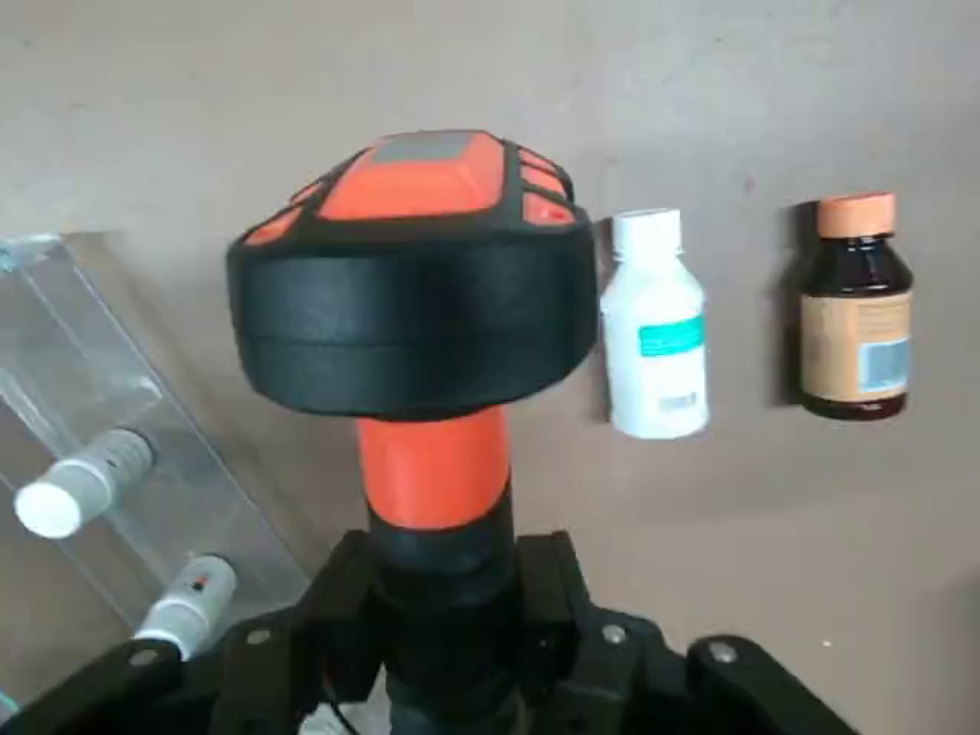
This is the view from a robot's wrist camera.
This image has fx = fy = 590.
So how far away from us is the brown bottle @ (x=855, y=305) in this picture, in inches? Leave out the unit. 10.0
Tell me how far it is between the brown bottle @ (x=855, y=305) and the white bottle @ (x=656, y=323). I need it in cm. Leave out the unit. 8.8
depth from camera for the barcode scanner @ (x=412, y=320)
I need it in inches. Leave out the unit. 3.0
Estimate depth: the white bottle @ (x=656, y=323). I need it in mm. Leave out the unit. 253
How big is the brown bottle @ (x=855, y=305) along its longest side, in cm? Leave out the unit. 9.9
